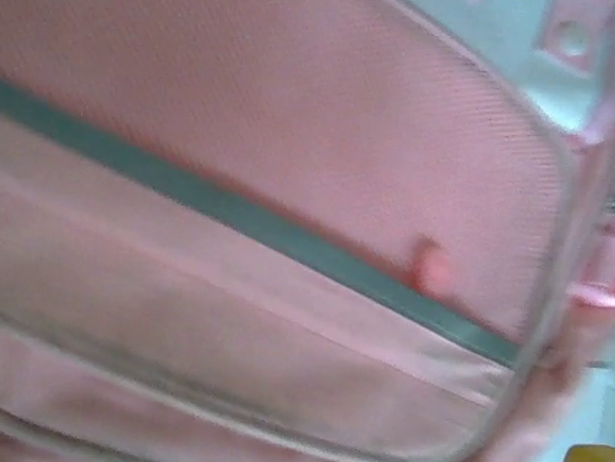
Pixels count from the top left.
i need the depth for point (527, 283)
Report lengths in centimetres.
Roughly 22.2 centimetres
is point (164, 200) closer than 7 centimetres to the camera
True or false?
False
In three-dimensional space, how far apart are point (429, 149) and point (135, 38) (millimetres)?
Roughly 104 millimetres
